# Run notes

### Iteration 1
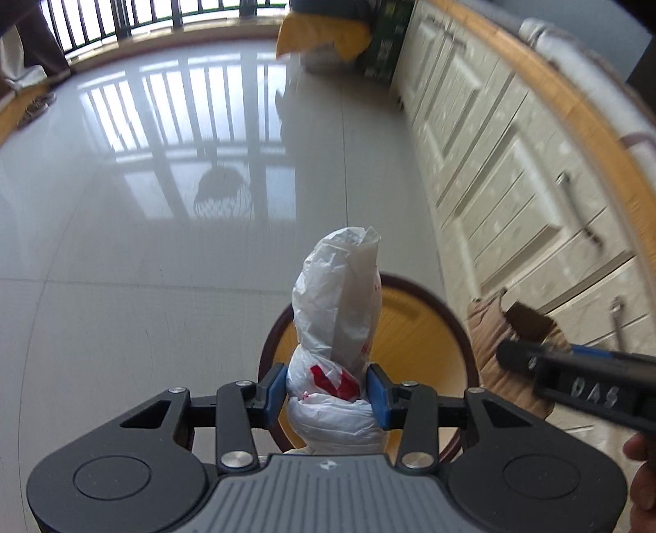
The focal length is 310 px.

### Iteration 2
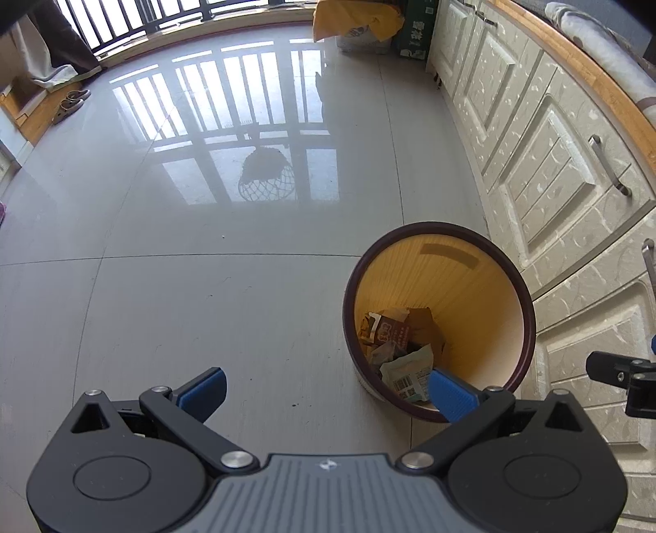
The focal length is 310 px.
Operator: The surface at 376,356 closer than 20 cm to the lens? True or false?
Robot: false
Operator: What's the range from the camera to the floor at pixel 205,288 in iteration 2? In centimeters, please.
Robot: 64.2 cm
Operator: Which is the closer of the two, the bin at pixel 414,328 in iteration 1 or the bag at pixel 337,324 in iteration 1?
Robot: the bag
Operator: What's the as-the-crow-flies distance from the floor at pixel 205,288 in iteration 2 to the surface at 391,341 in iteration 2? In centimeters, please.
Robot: 41.5 cm
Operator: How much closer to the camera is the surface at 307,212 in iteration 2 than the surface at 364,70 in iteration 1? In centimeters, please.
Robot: 30.3 cm
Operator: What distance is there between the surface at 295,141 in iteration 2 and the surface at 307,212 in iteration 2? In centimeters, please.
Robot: 27.3 cm
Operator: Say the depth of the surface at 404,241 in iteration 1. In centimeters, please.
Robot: 71.0 cm
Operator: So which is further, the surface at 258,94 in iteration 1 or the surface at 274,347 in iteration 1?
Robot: the surface at 258,94 in iteration 1
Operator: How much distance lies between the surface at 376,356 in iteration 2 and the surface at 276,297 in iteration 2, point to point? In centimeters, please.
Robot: 25.0 cm
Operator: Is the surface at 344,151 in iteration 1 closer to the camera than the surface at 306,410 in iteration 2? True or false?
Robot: false
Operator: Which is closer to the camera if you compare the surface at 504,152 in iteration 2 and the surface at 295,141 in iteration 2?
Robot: the surface at 504,152 in iteration 2
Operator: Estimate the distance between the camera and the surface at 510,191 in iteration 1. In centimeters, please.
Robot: 39.7 cm
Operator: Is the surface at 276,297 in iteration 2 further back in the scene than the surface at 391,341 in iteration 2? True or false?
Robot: true
